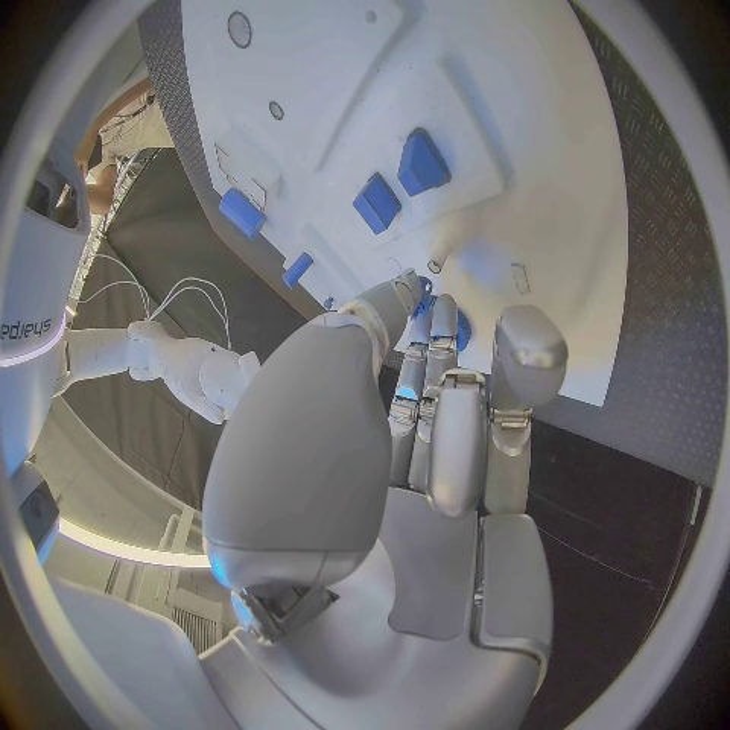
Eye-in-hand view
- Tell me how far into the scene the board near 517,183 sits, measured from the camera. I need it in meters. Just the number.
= 0.06
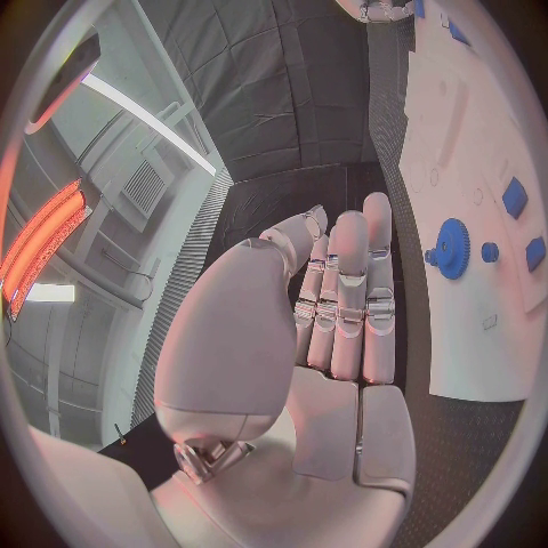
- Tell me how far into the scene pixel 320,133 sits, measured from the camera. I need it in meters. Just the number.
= 0.89
